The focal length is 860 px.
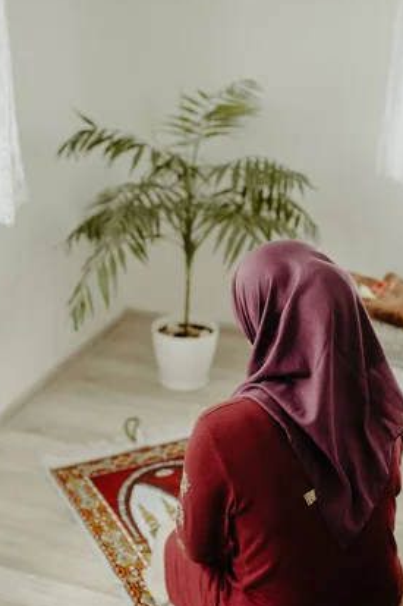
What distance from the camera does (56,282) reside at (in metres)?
3.28

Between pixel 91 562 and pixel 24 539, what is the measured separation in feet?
0.73

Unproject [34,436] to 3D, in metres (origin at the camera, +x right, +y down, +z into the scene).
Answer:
(-0.57, 0.46, 2.93)

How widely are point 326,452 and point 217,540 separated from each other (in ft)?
1.06

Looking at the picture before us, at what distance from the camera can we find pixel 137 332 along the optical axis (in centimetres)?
379

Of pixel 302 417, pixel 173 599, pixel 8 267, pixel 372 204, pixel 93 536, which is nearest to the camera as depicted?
pixel 302 417

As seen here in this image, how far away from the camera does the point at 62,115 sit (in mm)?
3147

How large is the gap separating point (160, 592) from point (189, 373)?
1224mm

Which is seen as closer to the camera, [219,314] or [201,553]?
[201,553]

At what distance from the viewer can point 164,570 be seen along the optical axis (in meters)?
2.08

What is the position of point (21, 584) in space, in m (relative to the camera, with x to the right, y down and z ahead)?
(-0.47, 0.73, 2.22)

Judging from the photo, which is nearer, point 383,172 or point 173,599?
point 173,599

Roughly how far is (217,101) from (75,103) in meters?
0.61

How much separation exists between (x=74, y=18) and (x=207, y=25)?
1.89ft

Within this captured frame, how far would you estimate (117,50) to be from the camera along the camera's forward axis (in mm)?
3514

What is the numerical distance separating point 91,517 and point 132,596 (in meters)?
0.37

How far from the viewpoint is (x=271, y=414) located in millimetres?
1654

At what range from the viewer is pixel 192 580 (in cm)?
191

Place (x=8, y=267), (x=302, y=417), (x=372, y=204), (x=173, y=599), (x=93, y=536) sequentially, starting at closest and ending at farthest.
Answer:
(x=302, y=417) → (x=173, y=599) → (x=93, y=536) → (x=8, y=267) → (x=372, y=204)

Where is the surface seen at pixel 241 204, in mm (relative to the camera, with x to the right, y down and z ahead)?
(139, -344, 3025)

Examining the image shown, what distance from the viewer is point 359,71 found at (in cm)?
335

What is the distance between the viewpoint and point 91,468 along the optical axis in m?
2.74

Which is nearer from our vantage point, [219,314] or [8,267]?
[8,267]
